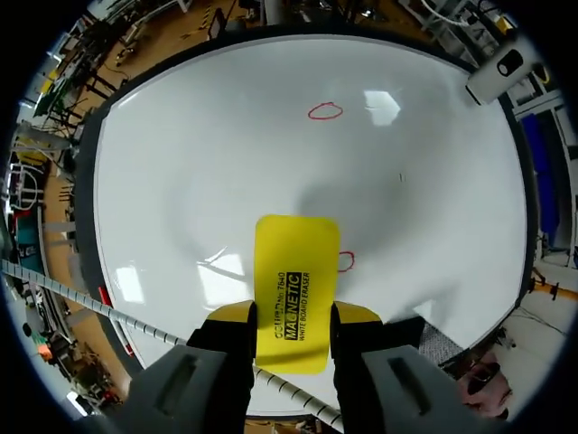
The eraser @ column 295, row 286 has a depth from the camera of 3.8 inches.
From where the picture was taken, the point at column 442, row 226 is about 7.2 inches away.
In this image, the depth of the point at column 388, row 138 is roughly 7.2 inches.
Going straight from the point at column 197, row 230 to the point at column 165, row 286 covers 3.5 inches.
